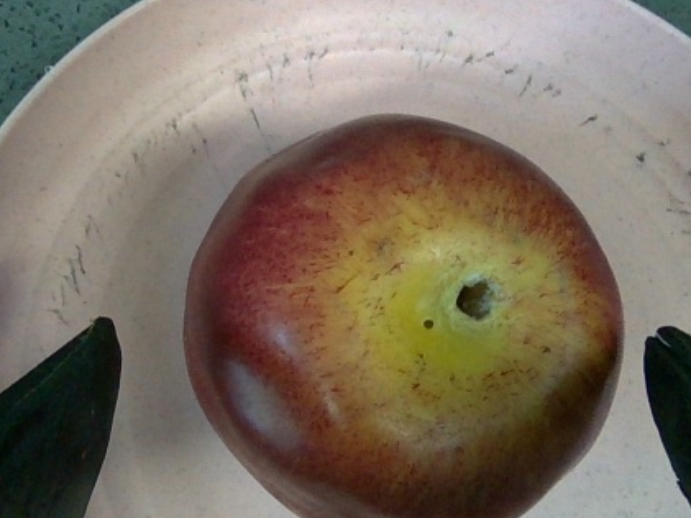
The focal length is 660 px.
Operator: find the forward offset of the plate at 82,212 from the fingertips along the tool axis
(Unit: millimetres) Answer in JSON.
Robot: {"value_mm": 61}
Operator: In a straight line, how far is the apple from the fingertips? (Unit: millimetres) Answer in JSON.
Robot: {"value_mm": 10}
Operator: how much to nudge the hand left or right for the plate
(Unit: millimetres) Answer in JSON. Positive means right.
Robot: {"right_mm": -66}
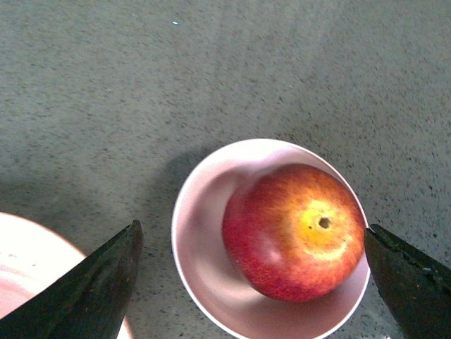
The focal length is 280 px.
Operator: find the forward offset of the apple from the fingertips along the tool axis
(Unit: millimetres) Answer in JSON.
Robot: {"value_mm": 28}
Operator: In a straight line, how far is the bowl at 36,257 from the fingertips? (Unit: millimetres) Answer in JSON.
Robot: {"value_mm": 134}
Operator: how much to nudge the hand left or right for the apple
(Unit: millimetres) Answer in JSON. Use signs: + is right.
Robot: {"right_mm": 24}
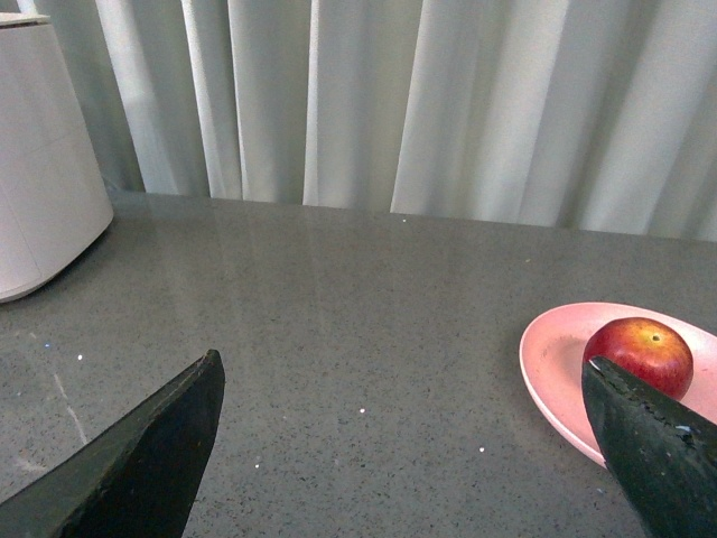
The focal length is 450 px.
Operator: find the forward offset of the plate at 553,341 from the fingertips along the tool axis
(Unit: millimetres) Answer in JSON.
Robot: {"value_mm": 285}
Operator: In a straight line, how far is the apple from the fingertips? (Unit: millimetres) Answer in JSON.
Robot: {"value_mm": 344}
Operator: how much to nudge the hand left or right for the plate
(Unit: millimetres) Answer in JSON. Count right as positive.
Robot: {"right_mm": 193}
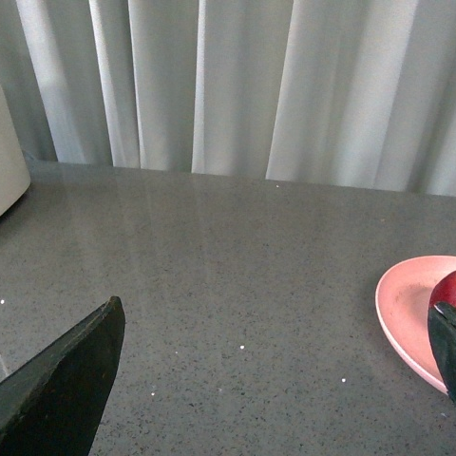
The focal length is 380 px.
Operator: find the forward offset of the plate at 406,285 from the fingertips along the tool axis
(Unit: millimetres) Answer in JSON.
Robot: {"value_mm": 290}
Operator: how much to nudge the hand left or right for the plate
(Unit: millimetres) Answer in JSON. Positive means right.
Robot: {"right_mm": 197}
